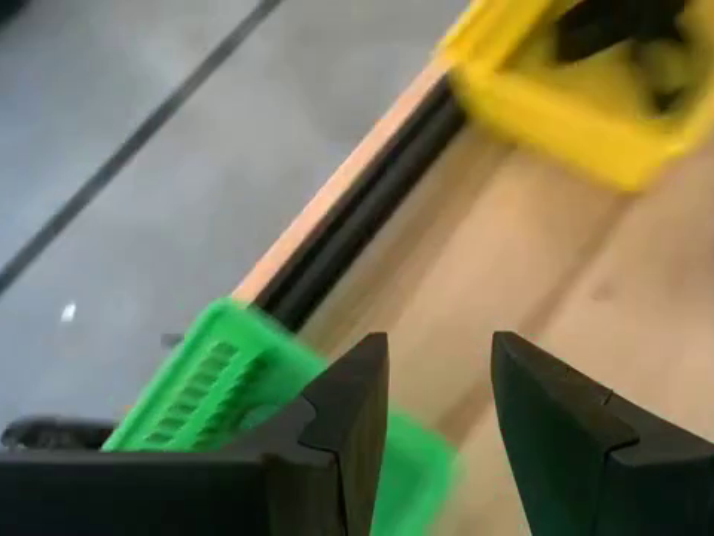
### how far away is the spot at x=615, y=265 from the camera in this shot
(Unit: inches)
8.2 in

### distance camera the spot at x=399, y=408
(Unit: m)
0.213 m

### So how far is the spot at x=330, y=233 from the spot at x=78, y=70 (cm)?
198.0 cm

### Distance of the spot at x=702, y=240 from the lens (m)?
0.200 m

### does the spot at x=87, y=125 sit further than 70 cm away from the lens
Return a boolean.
true

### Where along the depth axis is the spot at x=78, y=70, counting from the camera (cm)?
181.4 cm

